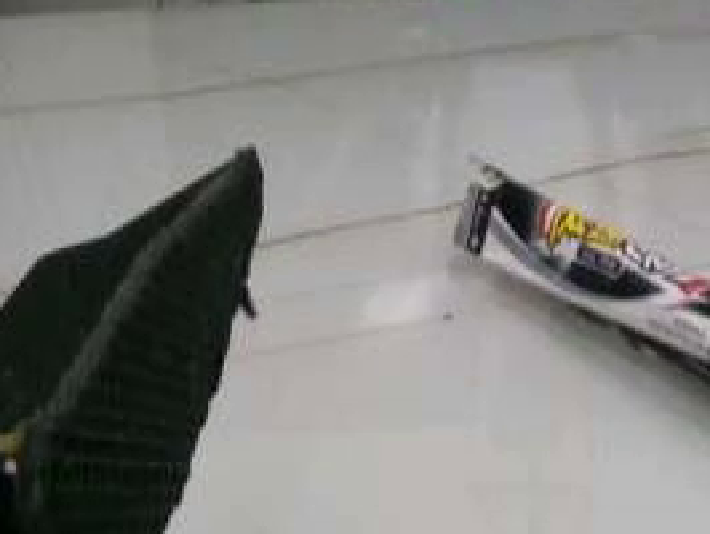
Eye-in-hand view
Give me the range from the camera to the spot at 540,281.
roughly 371 mm
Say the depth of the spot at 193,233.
roughly 106 mm
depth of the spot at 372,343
roughly 386 mm
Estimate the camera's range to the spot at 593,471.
roughly 295 mm
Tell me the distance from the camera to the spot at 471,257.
roughly 430 mm
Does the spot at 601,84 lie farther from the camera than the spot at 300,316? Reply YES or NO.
YES
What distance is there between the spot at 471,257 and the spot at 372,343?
roughly 72 mm
